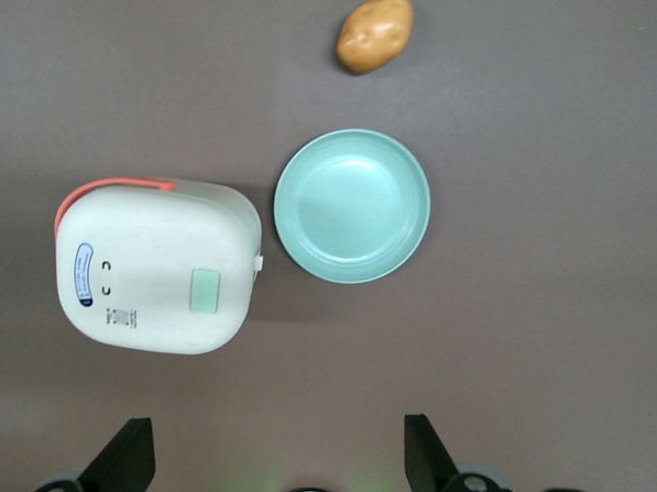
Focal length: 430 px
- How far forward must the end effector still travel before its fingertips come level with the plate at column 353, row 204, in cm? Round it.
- ~42 centimetres
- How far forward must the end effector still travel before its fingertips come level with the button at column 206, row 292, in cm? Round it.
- ~25 centimetres
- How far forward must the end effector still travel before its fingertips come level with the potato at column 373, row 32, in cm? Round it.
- ~34 centimetres
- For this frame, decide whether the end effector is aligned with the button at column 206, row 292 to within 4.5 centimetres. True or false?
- false
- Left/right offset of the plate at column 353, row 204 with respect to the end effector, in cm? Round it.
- 7 centimetres to the right
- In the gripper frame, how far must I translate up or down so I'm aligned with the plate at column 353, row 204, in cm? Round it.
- 8 centimetres up
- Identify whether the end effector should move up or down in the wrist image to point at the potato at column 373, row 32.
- up
